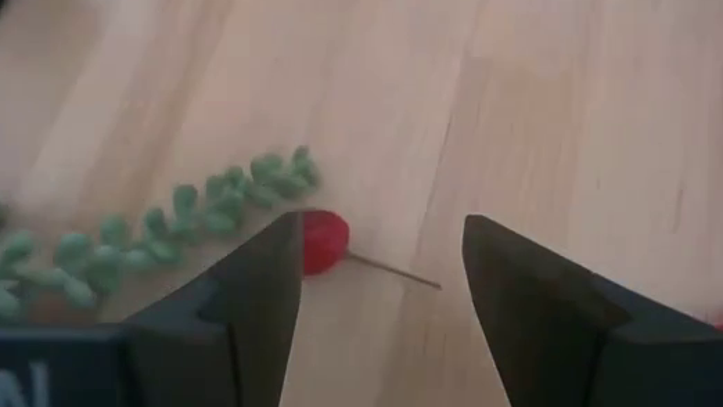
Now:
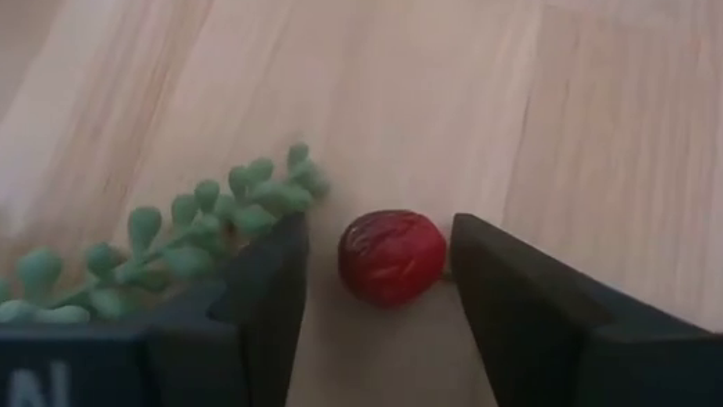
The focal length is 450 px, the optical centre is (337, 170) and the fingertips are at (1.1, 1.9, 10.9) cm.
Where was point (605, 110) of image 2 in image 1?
[503, 132]
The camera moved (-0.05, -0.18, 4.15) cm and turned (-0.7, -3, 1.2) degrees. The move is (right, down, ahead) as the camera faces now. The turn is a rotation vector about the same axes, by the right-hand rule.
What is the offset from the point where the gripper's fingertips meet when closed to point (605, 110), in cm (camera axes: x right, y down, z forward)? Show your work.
Same point in image 1: (503, 132)
Lens distortion: small
Without the rotation = (503, 132) rotated by (0.7, 3, -1.2) degrees = (530, 122)
Disparity in x = 530 − 605 = -75 px
Pixels from centre = 530 − 337 = 193 px
Depth = (focal length × move right − pixels from centre × move ahead) ÷ disparity = (450 × (-0.05) − 193 × 4.15) ÷ (-75) = (-22.5 − 800.95) ÷ (-75) = -823.45 ÷ (-75) = 11.0 cm
Right of the camera = (x − centre x) × depth ÷ focal length = (605 − 337) × 11.0 ÷ 450 = 6.6 cm
Down from the camera = (y − centre y) × depth ÷ focal length = (110 − 170) × 11.0 ÷ 450 = -1.5 cm
Offset = (right, down, depth) − fingertips = (6.6, -1.5, 11.0) − (1.1, 1.9, 10.9) = (5.5, -3.4, 0.1) cm
Between the fingers? no
